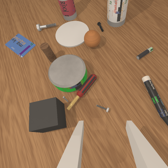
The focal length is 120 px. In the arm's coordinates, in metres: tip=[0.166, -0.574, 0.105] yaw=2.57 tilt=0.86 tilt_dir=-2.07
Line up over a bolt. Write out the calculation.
Bolt: pixel (103, 108)
Spot straight below the gripper: (105, 131)
Offset right in the image ≈ -0.001 m
Offset up in the image ≈ 0.044 m
Image right, in the arm's axes = (cos(yaw), sin(yaw)) = (cos(2.57), sin(2.57)) = (-0.841, 0.541)
Image up, in the arm's axes = (-sin(yaw), cos(yaw)) = (-0.541, -0.841)
Move = offset right × image right + offset up × image up = -0.001 × (-0.841, 0.541) + 0.044 × (-0.541, -0.841) = (-0.023, -0.038) m
New position = tip + move = (0.166, -0.574) + (-0.023, -0.038) = (0.143, -0.612) m
Distance to move = √((-0.023)² + (-0.038)²) = 0.044 m
Lined up before the move (within 0.02 m)? 0.044 ≥ 0.02, so no
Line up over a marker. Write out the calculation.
Marker: pixel (156, 100)
Spot straight below the gripper: (105, 131)
Offset right in the image ≈ 0.102 m
Offset up in the image ≈ 0.055 m
Image right, in the arm's axes = (cos(yaw), sin(yaw)) = (cos(2.57), sin(2.57)) = (-0.841, 0.541)
Image up, in the arm's axes = (-sin(yaw), cos(yaw)) = (-0.541, -0.841)
Move = offset right × image right + offset up × image up = 0.102 × (-0.841, 0.541) + 0.055 × (-0.541, -0.841) = (-0.116, 0.009) m
New position = tip + move = (0.166, -0.574) + (-0.116, 0.009) = (0.050, -0.565) m
Distance to move = √((-0.116)² + 0.009²) = 0.116 m
Lined up before the move (within 0.02 m)? 0.116 ≥ 0.02, so no
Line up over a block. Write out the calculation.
Block: pixel (47, 115)
Spot straight below the gripper: (105, 131)
Offset right in the image ≈ -0.100 m
Offset up in the image ≈ 0.024 m
Image right, in the arm's axes = (cos(yaw), sin(yaw)) = (cos(2.57), sin(2.57)) = (-0.841, 0.541)
Image up, in the arm's axes = (-sin(yaw), cos(yaw)) = (-0.541, -0.841)
Move = offset right × image right + offset up × image up = -0.100 × (-0.841, 0.541) + 0.024 × (-0.541, -0.841) = (0.071, -0.074) m
New position = tip + move = (0.166, -0.574) + (0.071, -0.074) = (0.237, -0.648) m
Distance to move = √(0.071² + (-0.074)²) = 0.103 m
Lined up before the move (within 0.02 m)? 0.103 ≥ 0.02, so no
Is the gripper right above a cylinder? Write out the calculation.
Cylinder: pixel (48, 51)
Spot straight below the gripper: (105, 131)
Offset right in the image ≈ -0.124 m
Offset up in the image ≈ 0.171 m
Image right, in the arm's axes = (cos(yaw), sin(yaw)) = (cos(2.57), sin(2.57)) = (-0.841, 0.541)
Image up, in the arm's axes = (-sin(yaw), cos(yaw)) = (-0.541, -0.841)
Move = offset right × image right + offset up × image up = -0.124 × (-0.841, 0.541) + 0.171 × (-0.541, -0.841) = (0.012, -0.211) m
New position = tip + move = (0.166, -0.574) + (0.012, -0.211) = (0.178, -0.785) m
Distance to move = √(0.012² + (-0.211)²) = 0.211 m
Lined up (within 0.02 m)? 0.211 ≥ 0.02, so no
